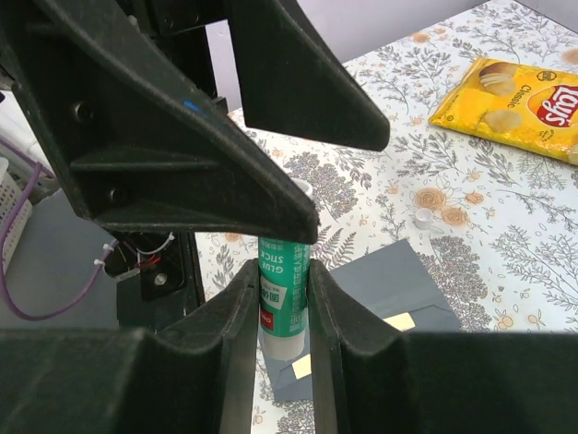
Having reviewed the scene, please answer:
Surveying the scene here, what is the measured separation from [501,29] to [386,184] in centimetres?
40.4

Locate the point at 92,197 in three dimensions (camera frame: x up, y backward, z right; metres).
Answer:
(0.007, -0.123, -0.067)

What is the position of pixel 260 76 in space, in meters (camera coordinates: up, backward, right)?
(0.064, -0.166, -0.013)

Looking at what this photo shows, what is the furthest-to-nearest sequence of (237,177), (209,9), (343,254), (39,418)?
(343,254)
(209,9)
(237,177)
(39,418)

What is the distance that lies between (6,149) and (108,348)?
82.9cm

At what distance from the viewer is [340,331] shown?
79 mm

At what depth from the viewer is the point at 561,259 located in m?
0.399

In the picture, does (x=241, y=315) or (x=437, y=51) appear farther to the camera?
(x=437, y=51)

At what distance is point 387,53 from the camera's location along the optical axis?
2.317ft

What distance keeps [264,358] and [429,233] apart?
0.258m

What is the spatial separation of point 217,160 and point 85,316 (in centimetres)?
54.1

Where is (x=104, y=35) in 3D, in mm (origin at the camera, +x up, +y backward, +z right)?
(46, -91, -46)

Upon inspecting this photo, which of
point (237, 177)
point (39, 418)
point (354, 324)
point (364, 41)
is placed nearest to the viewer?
point (39, 418)

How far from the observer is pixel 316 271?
13.1 cm

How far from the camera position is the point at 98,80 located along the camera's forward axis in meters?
0.109

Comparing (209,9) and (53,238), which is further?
(53,238)

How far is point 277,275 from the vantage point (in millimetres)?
129

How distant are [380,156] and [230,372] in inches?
20.68

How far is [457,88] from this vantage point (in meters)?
0.570

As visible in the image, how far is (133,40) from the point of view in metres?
0.096

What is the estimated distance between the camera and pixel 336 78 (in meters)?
0.149

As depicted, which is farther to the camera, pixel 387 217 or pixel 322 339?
pixel 387 217

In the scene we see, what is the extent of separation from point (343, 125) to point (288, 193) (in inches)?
2.75
